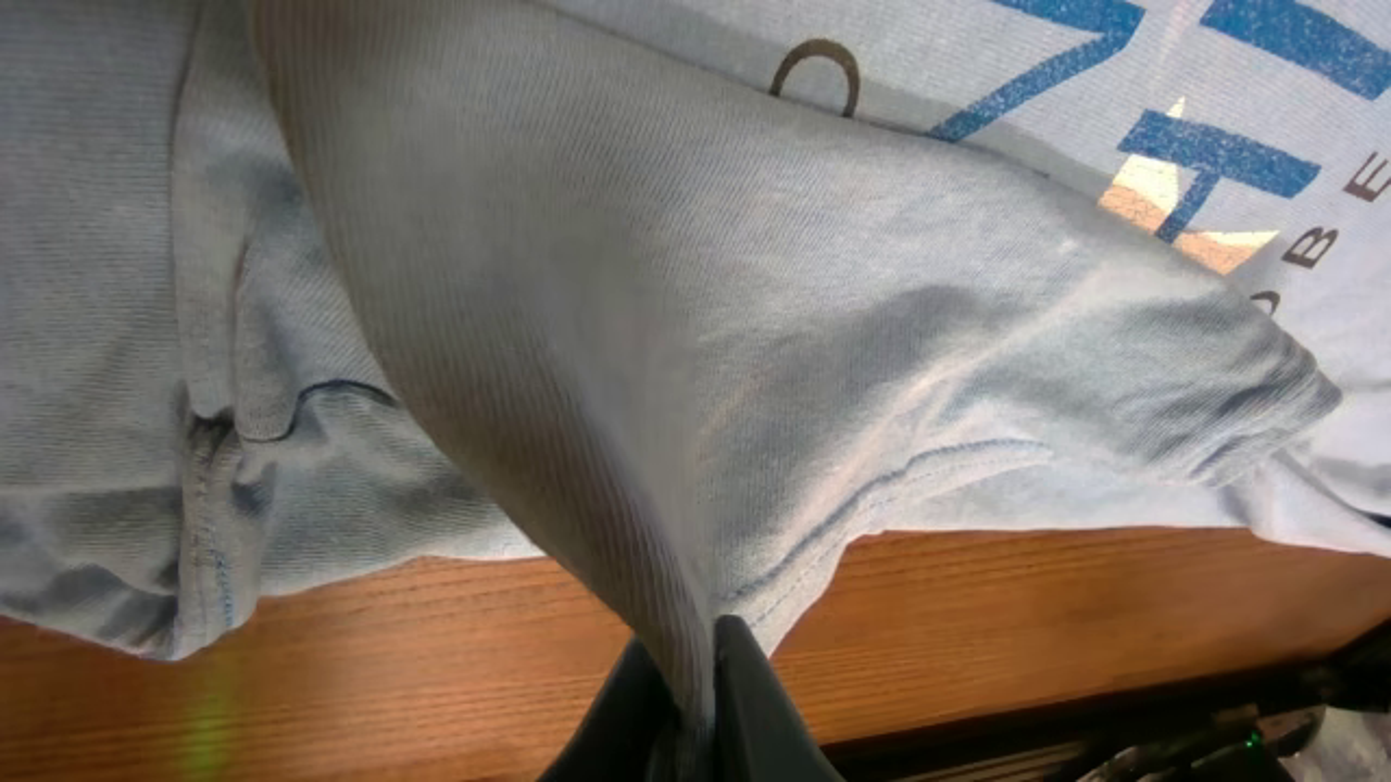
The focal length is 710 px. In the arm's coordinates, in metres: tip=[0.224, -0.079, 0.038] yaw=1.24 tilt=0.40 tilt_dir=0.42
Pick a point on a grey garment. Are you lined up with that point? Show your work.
Grey garment: at (698, 339)
Spot straight below the gripper: (620, 404)
Offset right in the image: about 0.013 m
Offset up in the image: about 0.016 m
Image right, in the arm's axes = (cos(yaw), sin(yaw)) = (cos(1.24), sin(1.24)) = (0.325, 0.946)
Image up, in the arm's axes = (-sin(yaw), cos(yaw)) = (-0.946, 0.325)
Move = offset right * image right + offset up * image up = 0.013 * (0.325, 0.946) + 0.016 * (-0.946, 0.325) = (-0.011, 0.017) m
New position = tip + move = (0.224, -0.079) + (-0.011, 0.017) = (0.213, -0.062) m
Distance to move = sqrt((-0.011)^2 + 0.017^2) = 0.02025 m
Lined up (within 0.02 m)? 0.02025 >= 0.02, so no
